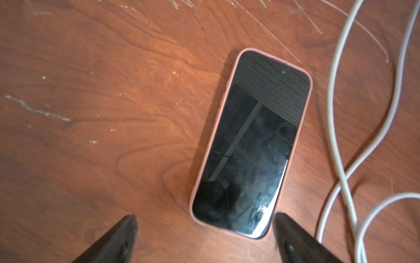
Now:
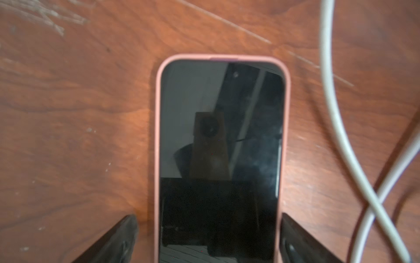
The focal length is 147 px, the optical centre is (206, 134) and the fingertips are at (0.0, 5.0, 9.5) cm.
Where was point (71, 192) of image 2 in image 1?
[146, 111]
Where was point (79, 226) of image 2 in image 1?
[143, 137]
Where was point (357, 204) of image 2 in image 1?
[332, 179]
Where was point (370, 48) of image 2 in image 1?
[353, 86]
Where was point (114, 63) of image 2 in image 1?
[204, 38]
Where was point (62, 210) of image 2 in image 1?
[134, 122]
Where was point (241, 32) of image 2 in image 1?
[285, 50]
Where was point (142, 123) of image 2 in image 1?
[211, 82]
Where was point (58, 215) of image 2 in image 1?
[129, 124]
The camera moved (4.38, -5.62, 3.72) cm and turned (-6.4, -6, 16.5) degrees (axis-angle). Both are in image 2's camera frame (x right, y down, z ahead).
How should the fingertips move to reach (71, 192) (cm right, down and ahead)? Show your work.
Same point in image 1: (146, 111)
Lens distortion: small
Corrected for the turn = (146, 111) rotated by (6.4, 6, -16.5) degrees = (156, 111)
Shift in x = 156 - 71 = 85 px
Pixels from centre = 156 - 206 = -50 px
Depth = (focal length * move right - pixels from centre * move ahead) / shift = (147 * 4.38 - (-50) * 3.72) / 85 = (643.86 - (-186)) / 85 = 829.86 / 85 = 9.8 cm
Right of the camera ~ -9.0 cm
Down from the camera ~ 3.6 cm
Offset = (right, down, depth) - fingertips = (-9.0, 3.6, 9.8) - (0.0, 5.0, 9.5) = (-9.0, -1.4, 0.3) cm
Between the fingers? no
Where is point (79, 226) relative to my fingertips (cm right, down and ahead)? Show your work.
Same point in image 1: (143, 137)
Lens distortion: small
Corrected for the turn = (143, 137) rotated by (6.4, 6, -16.5) degrees = (161, 136)
Shift in y = 136 - 226 = -90 px
Pixels from centre = 136 - 134 = 2 px
Depth = (focal length * move down - pixels from centre * move ahead) / shift = (147 * (-5.62) - 2 * 3.72) / (-90) = (-826.14 - 7.44) / (-90) = -833.58 / (-90) = 9.3 cm
Right of the camera ~ -8.0 cm
Down from the camera ~ 5.4 cm
Offset = (right, down, depth) - fingertips = (-8.0, 5.4, 9.3) - (0.0, 5.0, 9.5) = (-8.0, 0.4, -0.2) cm
Between the fingers? no
